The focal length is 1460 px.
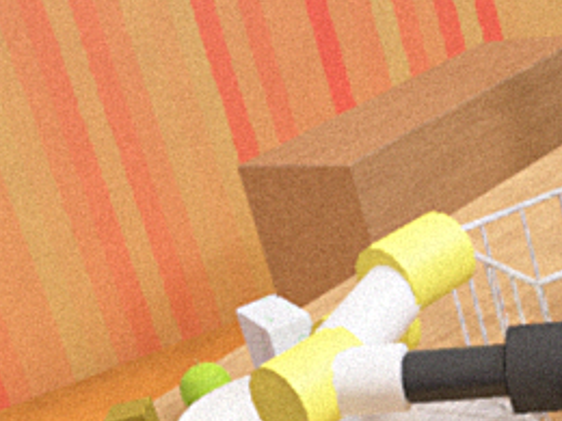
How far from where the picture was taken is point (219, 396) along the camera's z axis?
1607 mm

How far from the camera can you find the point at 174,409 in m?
1.75

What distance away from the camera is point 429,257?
1.15 metres

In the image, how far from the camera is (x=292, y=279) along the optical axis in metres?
2.94

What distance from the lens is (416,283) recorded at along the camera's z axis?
3.735 ft

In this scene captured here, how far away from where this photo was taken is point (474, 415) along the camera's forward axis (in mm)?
1487
